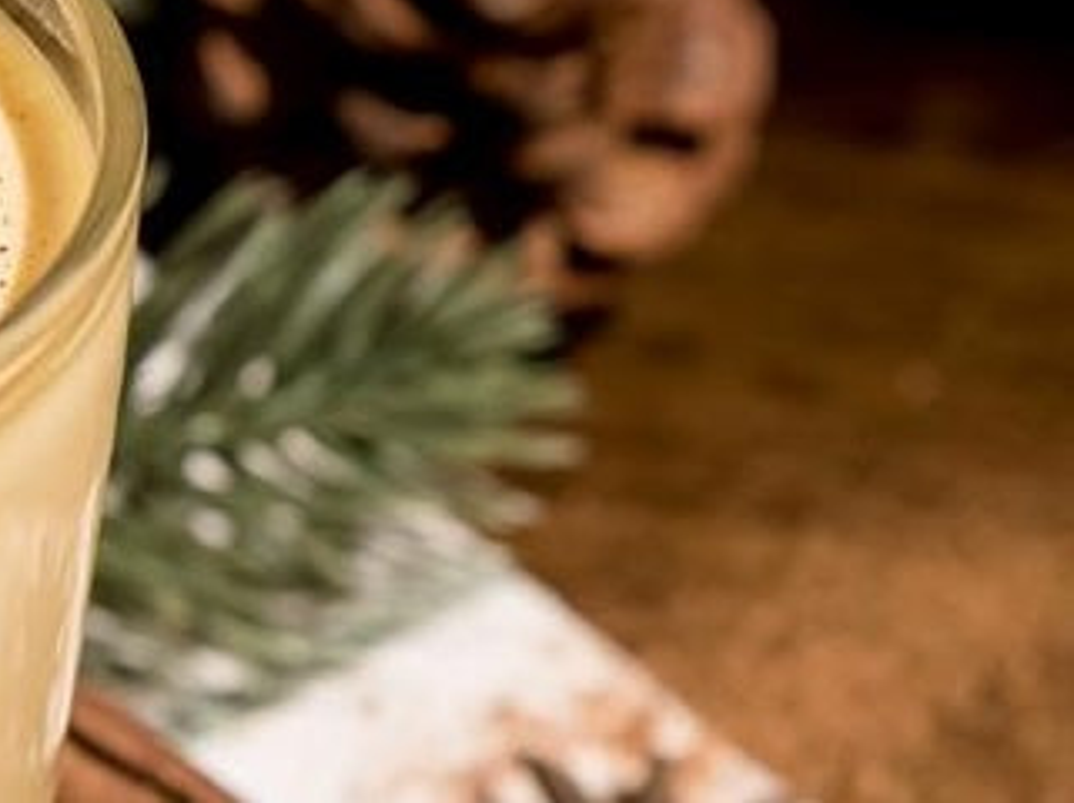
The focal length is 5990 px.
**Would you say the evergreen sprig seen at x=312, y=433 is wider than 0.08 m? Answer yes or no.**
no

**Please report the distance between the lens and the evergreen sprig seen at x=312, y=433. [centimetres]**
Depth: 45.4 cm.

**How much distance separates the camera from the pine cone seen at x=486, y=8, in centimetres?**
Around 49.8 cm.

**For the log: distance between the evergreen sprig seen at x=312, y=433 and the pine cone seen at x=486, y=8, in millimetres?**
Around 58 mm, point to point.

